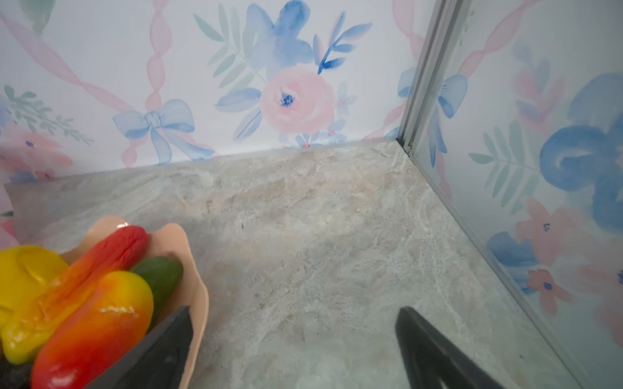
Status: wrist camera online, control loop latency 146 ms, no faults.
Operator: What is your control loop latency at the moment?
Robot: 146 ms
Operator: What's the spatial distance between point (477,112) and the fruits seen at (51,295)? Use cm. Leave out the unit.
Robot: 52.5
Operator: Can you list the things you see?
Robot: Dish of toy produce, grey marbled surface, floral panels, gripper fingers
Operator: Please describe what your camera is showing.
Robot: A peach dish of colourful toy produce sits on a grey marbled surface in front of floral panels, with two dark gripper fingers at the bottom edge.
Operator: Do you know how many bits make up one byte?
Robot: Eight bits
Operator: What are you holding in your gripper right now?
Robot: Nothing
